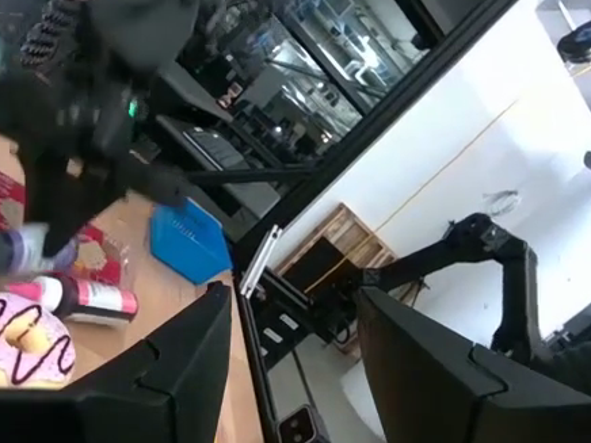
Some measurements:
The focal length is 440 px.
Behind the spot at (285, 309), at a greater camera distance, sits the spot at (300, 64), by 2.44 metres.
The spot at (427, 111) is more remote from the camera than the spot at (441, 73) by 2.73 metres.
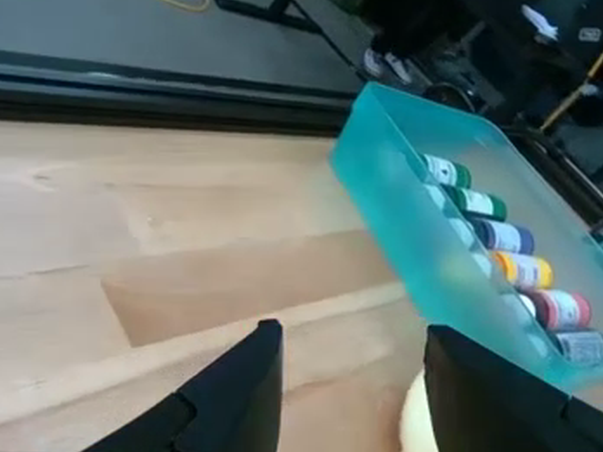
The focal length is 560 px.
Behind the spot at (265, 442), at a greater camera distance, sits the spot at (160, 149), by 0.27 metres.
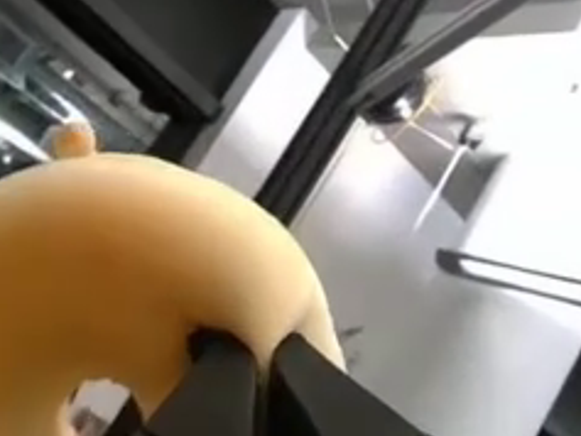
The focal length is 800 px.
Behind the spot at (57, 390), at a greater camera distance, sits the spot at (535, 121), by 3.67 metres.
